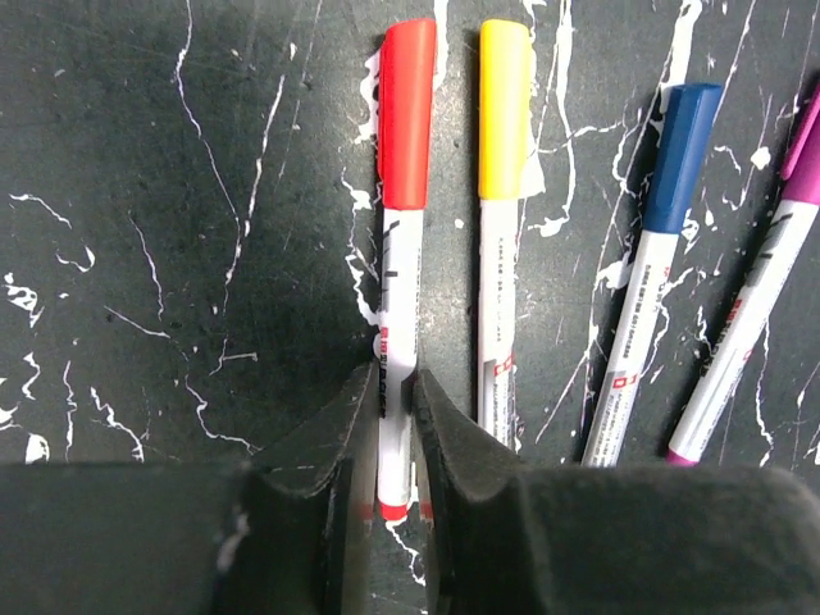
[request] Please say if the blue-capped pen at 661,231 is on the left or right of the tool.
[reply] Right!
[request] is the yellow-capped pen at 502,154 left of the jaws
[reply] no
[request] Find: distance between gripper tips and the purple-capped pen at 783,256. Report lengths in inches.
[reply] It's 5.0 in.
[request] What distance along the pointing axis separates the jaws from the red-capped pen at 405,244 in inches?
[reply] 0.6 in more.
